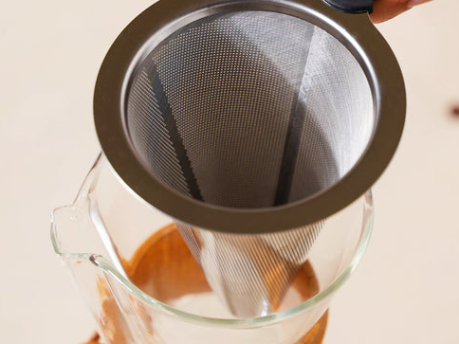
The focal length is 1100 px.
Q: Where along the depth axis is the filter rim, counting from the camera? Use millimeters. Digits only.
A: 375
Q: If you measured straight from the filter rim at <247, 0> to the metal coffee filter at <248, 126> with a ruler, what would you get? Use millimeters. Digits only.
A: 58
